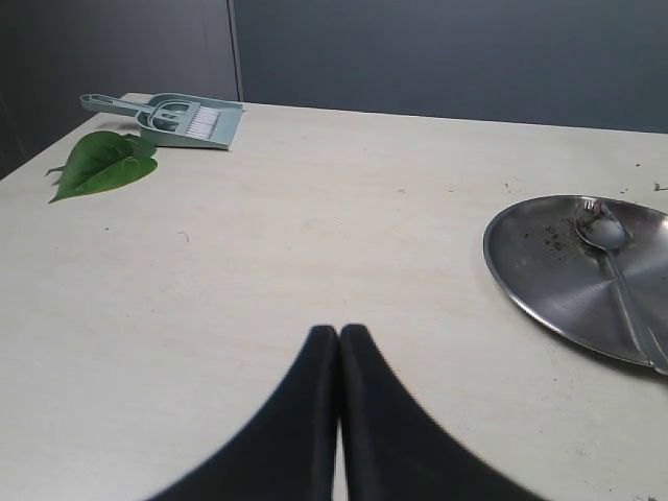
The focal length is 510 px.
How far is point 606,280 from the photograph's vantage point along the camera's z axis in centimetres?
39.8

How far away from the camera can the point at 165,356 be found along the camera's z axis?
0.340 metres

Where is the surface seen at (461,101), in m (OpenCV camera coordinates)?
(0.236, -0.228, 0.937)

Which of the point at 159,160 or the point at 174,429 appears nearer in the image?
the point at 174,429

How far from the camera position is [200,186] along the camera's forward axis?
52.5cm

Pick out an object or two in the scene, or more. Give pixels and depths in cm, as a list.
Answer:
- spoon (600, 230): 44.3 cm
- loose green leaf (99, 167): 54.2 cm
- dustpan (172, 116): 62.9 cm

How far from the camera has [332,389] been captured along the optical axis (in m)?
0.089

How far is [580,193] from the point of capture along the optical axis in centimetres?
52.0

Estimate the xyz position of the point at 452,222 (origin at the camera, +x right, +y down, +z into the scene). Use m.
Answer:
(0.111, -0.004, 0.473)

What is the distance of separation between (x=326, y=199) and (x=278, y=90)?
1.933 ft

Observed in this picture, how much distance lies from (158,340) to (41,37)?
1.046 meters

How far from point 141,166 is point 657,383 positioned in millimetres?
497

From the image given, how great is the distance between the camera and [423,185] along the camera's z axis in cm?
53.1

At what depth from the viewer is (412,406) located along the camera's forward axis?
8.2cm

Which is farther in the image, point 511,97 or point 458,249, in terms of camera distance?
point 511,97

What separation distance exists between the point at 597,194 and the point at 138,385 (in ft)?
1.484

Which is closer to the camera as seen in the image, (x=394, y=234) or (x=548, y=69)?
(x=394, y=234)

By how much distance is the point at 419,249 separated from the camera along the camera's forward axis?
43.8 cm
